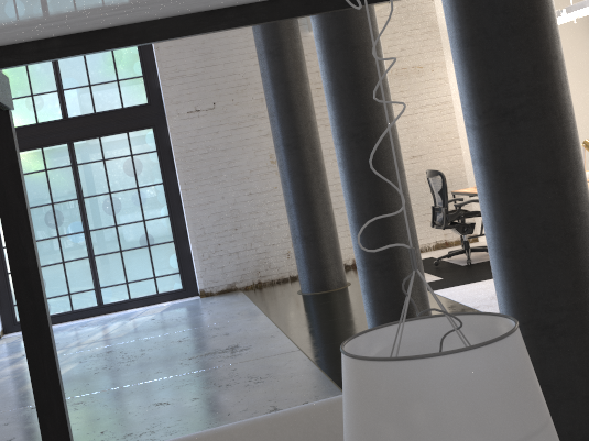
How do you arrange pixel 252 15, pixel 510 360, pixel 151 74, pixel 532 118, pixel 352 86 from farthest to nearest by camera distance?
pixel 151 74 > pixel 352 86 > pixel 532 118 > pixel 252 15 > pixel 510 360

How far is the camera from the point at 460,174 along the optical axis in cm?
1264

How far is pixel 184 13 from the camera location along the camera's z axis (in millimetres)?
3666

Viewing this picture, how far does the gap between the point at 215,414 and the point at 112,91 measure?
6426 mm

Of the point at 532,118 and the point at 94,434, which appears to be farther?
the point at 94,434

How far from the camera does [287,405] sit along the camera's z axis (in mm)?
6598

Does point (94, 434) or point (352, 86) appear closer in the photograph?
point (94, 434)

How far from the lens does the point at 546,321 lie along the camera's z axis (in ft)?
15.9

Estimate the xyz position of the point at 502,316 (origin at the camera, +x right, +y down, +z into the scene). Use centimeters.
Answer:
(39, 18, 191)

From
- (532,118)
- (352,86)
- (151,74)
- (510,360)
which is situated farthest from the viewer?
(151,74)

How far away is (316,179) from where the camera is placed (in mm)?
10879

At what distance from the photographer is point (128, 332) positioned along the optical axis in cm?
1053

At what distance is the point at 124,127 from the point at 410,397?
1077cm

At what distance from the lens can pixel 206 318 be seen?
10569 mm

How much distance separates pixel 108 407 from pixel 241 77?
575 centimetres

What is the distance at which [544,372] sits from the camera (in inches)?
192

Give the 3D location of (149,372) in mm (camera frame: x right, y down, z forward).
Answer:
(-1242, 1294, 8357)

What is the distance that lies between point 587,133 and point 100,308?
6628mm

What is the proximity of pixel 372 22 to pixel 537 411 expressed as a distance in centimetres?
633

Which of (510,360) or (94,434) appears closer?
(510,360)

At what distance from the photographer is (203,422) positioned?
6.52 m

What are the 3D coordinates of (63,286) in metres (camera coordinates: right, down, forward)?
(-2.90, 0.83, 12.15)

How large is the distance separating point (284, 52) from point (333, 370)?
4517 mm
